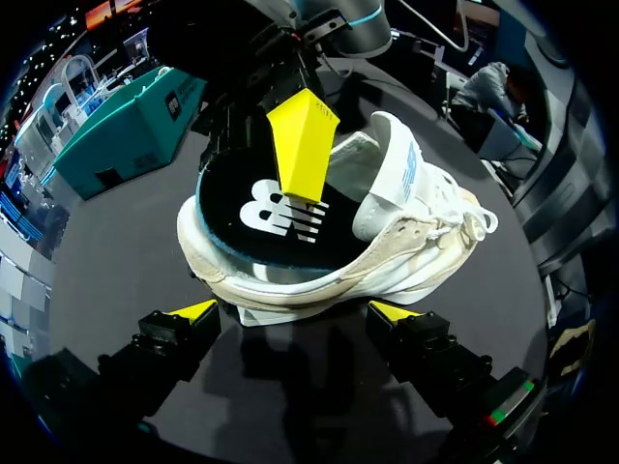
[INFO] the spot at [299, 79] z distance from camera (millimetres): 76
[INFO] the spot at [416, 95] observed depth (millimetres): 429
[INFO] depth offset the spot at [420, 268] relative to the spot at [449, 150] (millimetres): -165
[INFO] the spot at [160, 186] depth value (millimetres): 264
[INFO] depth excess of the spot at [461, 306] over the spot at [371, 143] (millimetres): 50
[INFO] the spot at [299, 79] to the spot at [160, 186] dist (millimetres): 295
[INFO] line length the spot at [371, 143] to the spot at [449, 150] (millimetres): 314
